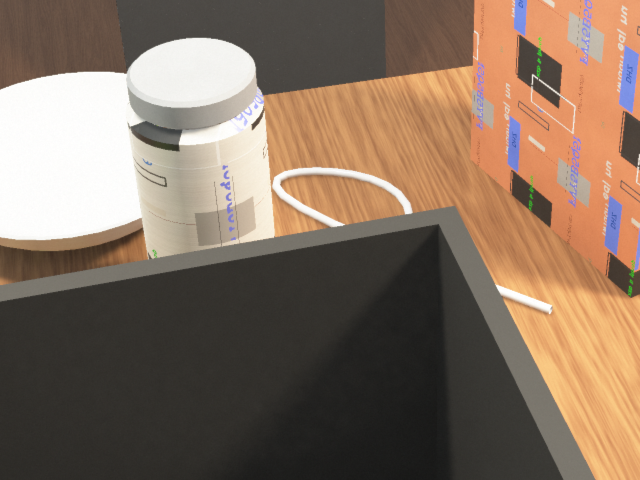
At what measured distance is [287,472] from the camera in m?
0.573

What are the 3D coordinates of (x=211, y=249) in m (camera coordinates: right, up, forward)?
(-0.039, -0.003, 0.505)

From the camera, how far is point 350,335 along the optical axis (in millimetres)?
535

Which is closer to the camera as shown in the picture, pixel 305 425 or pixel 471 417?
pixel 471 417

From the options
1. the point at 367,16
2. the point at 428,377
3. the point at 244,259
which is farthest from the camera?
the point at 367,16

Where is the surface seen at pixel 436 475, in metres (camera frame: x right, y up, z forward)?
(0.050, -0.100, 0.594)

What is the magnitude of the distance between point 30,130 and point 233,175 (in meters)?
0.259

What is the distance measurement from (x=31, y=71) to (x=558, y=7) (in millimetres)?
1611

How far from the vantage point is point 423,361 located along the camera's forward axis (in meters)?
0.552

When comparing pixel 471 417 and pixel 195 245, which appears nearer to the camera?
pixel 471 417

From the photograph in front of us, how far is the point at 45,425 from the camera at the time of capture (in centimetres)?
52.8

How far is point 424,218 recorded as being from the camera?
1.687 feet

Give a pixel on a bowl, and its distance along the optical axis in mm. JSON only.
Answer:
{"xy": [66, 163], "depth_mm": 845}

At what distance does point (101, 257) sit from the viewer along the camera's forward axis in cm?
77.8

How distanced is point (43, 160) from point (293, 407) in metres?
0.356

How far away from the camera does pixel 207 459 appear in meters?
0.558

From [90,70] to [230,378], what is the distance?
1.719 metres

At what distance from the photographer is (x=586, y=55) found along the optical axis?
692mm
